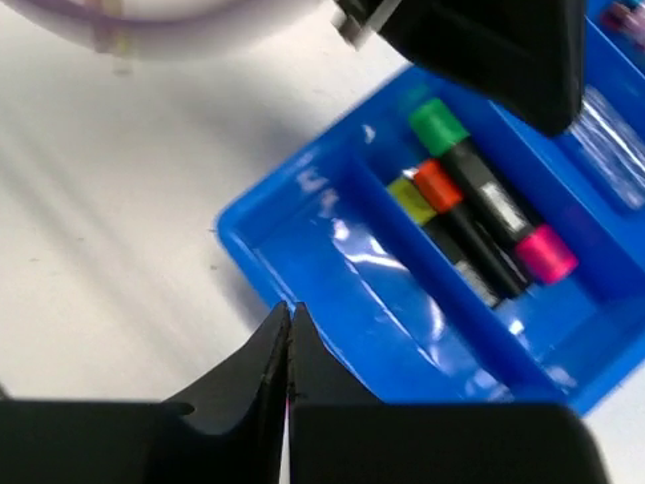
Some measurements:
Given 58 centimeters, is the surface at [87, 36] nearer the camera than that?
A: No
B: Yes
B
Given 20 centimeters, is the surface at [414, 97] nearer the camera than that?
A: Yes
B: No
B
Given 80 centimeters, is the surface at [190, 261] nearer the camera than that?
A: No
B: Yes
B
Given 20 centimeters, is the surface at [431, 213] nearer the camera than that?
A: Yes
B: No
B
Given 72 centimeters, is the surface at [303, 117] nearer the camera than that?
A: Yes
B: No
A
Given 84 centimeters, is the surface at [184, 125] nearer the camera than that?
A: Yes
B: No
A
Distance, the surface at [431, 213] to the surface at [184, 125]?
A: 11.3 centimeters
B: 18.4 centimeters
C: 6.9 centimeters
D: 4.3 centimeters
B
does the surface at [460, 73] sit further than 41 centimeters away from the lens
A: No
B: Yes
A
